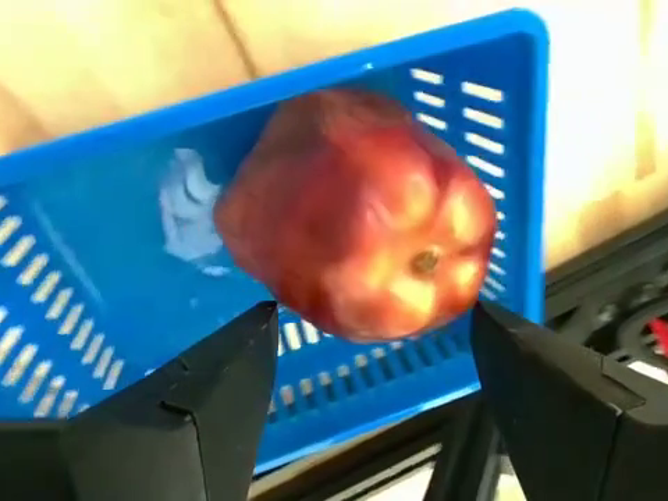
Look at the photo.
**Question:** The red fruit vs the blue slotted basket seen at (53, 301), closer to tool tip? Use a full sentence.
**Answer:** Given the red fruit and the blue slotted basket, the closer one to the gripper is the red fruit.

